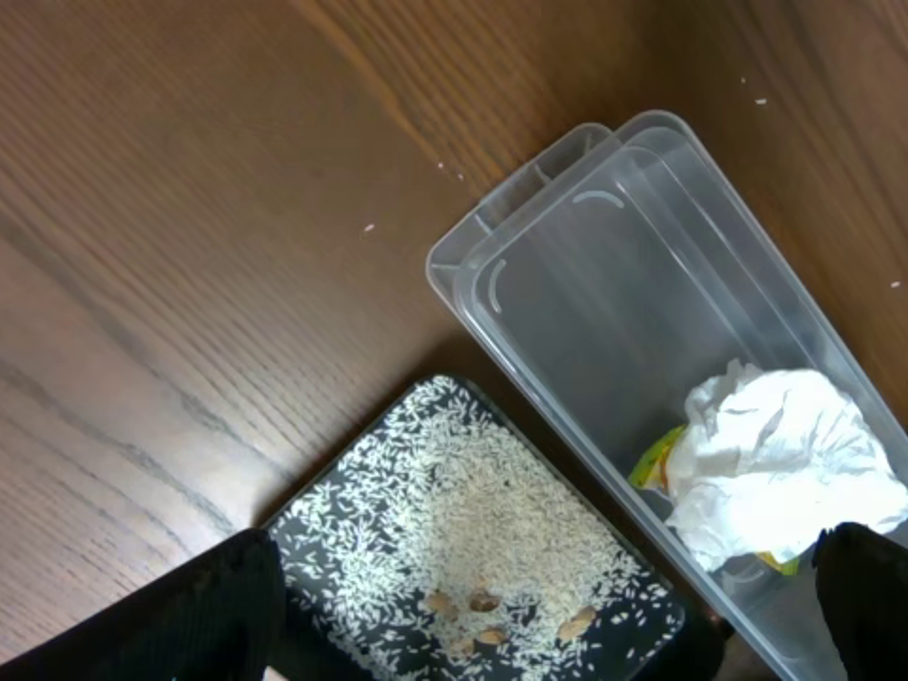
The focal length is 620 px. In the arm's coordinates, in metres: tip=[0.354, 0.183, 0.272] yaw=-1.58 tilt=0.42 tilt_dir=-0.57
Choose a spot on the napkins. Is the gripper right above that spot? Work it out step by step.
Napkins: at (789, 464)
Where the gripper would land: (434, 348)
Gap right in the picture ~ 0.194 m
Gap up in the picture ~ -0.060 m
Picture right, in the arm's axes = (cos(yaw), sin(yaw)) = (cos(-1.58), sin(-1.58)) = (-0.009, -1.000)
Picture up, in the arm's axes = (-sin(yaw), cos(yaw)) = (1.000, -0.009)
Move = gap right * picture right + gap up * picture up = 0.194 * (-0.009, -1.000) + (-0.060) * (1.000, -0.009) = (-0.062, -0.193) m
Target = tip + move = (0.354, 0.183) + (-0.062, -0.193) = (0.292, -0.010) m
Distance to move = sqrt((-0.062)**2 + (-0.193)**2) = 0.203 m
Lined up (within 0.02 m)? 0.203 >= 0.02, so no
